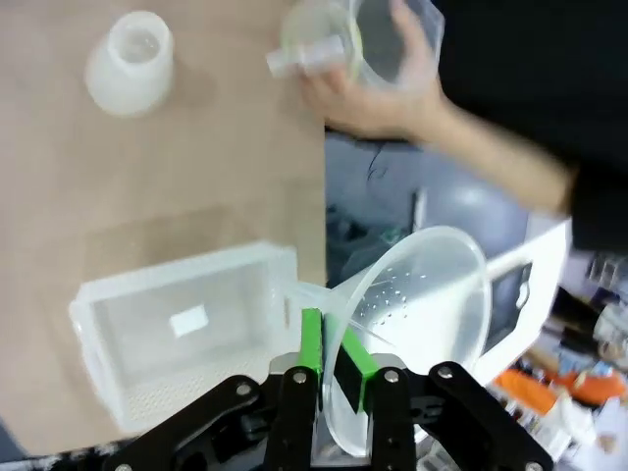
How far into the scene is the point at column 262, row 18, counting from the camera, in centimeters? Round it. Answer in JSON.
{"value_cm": 41}
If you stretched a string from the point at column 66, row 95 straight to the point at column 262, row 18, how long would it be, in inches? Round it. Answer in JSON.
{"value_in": 11}
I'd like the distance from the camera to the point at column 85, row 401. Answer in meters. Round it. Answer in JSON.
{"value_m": 0.42}
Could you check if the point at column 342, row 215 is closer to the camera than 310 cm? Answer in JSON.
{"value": true}
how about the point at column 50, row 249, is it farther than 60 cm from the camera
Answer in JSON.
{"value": false}
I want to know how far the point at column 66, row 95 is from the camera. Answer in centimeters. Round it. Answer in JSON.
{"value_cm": 31}
